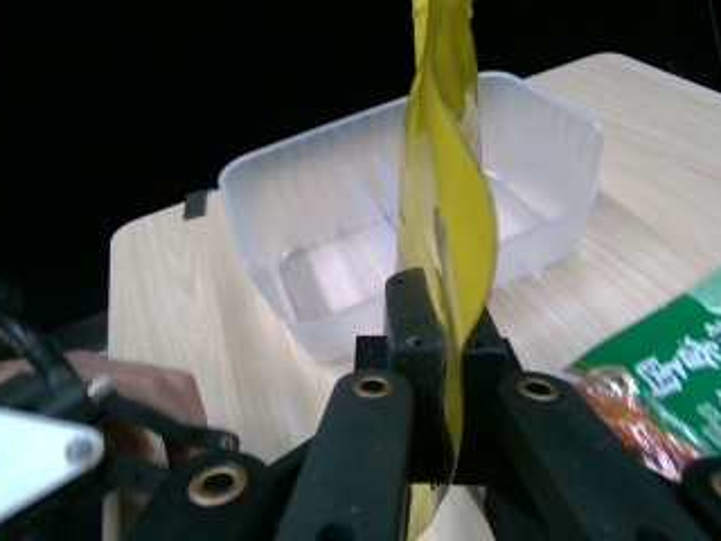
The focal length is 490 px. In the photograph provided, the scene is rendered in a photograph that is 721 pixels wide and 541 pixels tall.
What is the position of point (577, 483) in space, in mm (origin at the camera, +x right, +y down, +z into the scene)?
(23, 23, 51)

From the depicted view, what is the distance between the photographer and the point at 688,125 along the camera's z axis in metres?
0.440

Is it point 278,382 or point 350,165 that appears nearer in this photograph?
point 278,382

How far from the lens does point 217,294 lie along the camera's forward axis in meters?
0.401

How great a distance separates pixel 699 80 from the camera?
1231mm

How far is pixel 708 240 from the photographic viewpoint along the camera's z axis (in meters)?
0.337

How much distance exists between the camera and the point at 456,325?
0.251ft

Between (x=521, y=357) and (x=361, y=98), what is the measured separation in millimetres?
816

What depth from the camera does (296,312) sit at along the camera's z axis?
14.45 inches

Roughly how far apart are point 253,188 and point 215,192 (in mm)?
165

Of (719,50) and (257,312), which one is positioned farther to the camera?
(719,50)

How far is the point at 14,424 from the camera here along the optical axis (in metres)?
0.148

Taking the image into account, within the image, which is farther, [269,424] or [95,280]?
[95,280]

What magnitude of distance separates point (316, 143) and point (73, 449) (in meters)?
0.271

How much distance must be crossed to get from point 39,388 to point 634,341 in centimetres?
29.6

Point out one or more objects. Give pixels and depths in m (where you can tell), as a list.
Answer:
- container (334,224): 0.414 m
- pouch (447,192)

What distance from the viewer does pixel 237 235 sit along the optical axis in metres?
0.299

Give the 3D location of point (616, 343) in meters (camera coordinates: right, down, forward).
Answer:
(0.152, 0.044, 0.285)
